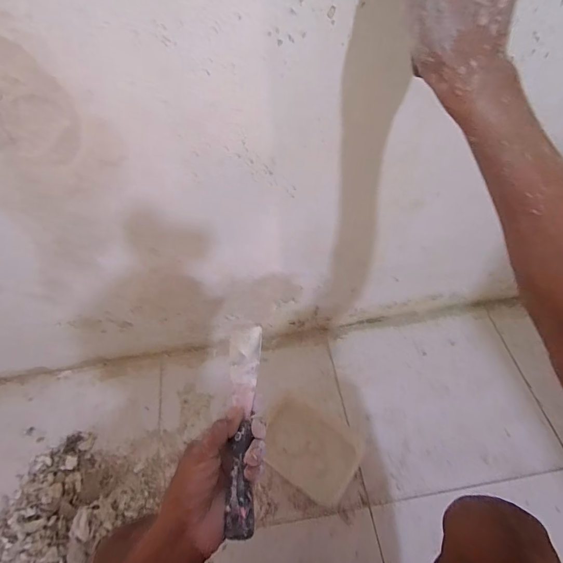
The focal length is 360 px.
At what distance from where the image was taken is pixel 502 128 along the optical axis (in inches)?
10.12

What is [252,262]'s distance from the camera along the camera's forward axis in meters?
0.636

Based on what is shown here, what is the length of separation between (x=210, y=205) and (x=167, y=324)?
0.348 meters

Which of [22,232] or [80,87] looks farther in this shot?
[22,232]

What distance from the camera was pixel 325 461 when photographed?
2.284 ft

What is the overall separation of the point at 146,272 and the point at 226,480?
0.380 m

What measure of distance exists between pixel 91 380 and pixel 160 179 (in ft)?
2.004

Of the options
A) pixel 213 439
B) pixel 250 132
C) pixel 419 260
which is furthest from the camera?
pixel 419 260

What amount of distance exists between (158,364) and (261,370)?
0.248 metres

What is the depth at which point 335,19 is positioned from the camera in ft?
1.140

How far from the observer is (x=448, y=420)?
0.750m

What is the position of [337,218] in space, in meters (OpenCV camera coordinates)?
(0.088, -0.098, 0.564)

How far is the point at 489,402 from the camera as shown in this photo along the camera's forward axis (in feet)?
2.506

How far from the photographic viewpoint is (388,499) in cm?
67.7

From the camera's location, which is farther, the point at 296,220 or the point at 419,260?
the point at 419,260

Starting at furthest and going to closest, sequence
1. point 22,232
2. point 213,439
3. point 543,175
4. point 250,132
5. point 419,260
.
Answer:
1. point 419,260
2. point 22,232
3. point 250,132
4. point 213,439
5. point 543,175

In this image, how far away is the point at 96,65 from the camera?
1.164ft

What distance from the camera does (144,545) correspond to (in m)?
0.298

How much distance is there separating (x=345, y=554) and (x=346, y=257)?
1.740ft

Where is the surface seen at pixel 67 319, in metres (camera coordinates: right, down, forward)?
(-0.416, 0.073, 0.699)

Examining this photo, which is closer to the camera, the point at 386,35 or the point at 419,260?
the point at 386,35

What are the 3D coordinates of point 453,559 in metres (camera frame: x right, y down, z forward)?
(0.168, 0.273, 0.352)

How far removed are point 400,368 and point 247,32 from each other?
2.326 ft
